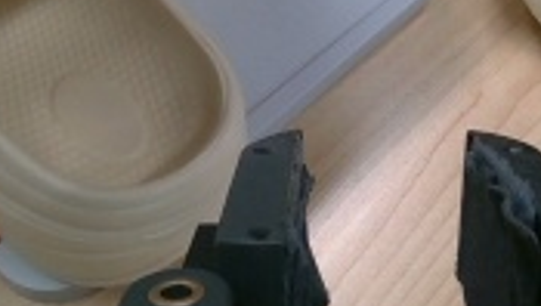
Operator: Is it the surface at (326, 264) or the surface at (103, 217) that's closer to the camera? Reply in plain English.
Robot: The nearer one is the surface at (103, 217).
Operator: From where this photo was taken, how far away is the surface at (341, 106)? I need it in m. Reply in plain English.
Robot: Estimated at 0.290 meters.
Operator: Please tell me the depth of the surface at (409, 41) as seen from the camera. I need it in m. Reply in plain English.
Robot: About 0.314 meters from the camera.
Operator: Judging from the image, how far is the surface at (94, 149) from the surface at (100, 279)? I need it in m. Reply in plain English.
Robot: Straight line: 0.040 meters.
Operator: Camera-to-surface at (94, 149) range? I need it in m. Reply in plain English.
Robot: It's roughly 0.215 meters from the lens.
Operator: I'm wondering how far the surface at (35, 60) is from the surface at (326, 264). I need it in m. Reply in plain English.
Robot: roughly 0.125 meters
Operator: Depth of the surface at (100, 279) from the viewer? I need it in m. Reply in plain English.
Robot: It's 0.210 meters away.
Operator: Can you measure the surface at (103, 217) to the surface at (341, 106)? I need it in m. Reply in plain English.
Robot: Best guess: 0.134 meters.
